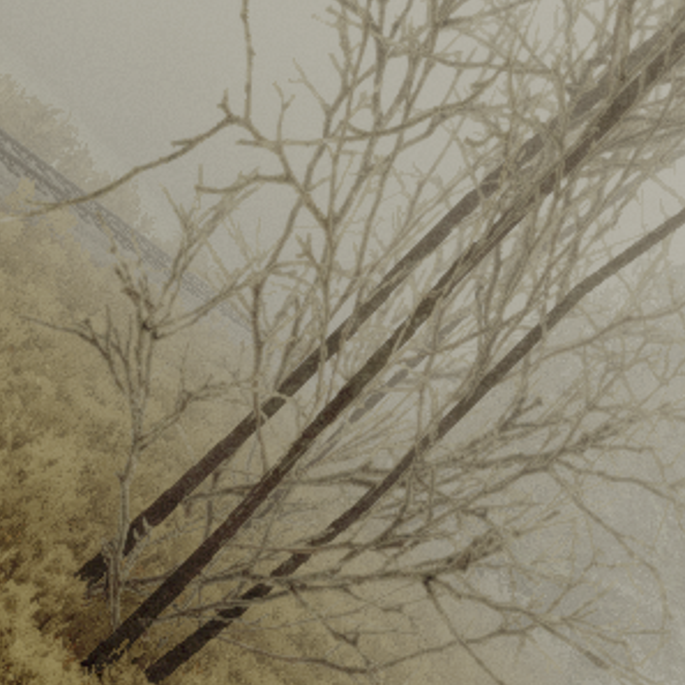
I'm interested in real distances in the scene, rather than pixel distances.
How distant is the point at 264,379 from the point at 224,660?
4.00 meters

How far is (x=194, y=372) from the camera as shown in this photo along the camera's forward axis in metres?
15.5

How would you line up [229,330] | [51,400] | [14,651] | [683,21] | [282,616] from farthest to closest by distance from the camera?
[229,330], [282,616], [51,400], [14,651], [683,21]

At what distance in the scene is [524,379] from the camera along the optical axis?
5.70 m

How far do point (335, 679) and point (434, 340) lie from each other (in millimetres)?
5068

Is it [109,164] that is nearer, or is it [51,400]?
[51,400]

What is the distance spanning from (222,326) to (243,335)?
9.56ft

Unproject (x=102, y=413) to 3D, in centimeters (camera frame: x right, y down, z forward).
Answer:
(-296, 88, 879)

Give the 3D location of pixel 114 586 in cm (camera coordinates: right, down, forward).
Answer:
(-173, 185, 534)

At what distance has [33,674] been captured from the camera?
13.9 ft

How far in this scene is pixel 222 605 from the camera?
5503mm

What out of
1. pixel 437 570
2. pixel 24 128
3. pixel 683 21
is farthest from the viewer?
pixel 24 128

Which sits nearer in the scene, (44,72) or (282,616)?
(282,616)

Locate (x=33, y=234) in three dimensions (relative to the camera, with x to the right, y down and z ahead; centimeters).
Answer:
(-588, -203, 1369)

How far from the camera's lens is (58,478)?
6.43 m

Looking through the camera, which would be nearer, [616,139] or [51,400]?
[616,139]

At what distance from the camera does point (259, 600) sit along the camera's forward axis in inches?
218

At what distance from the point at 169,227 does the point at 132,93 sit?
2330 centimetres

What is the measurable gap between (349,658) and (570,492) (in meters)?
5.46

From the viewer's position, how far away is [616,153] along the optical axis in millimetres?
6167

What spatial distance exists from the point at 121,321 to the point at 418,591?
9.87 m

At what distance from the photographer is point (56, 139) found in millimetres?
24410

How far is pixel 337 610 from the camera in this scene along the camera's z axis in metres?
10.5
